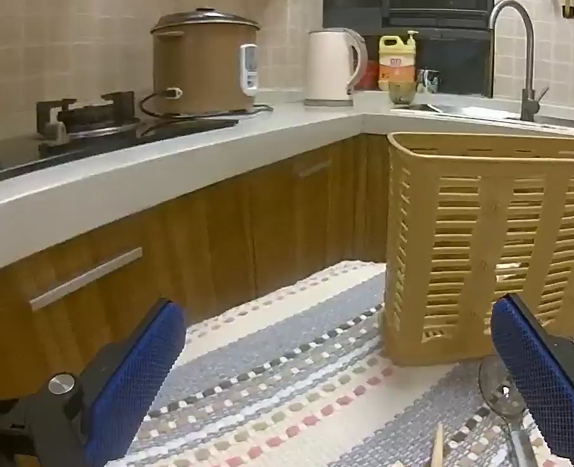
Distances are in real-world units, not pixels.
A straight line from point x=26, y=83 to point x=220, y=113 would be 479 millimetres long.
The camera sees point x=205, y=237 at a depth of 509 millimetres.
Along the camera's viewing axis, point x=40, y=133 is 536 millimetres out.
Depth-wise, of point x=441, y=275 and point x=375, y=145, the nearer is point x=441, y=275.
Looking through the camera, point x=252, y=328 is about 302 millimetres away.
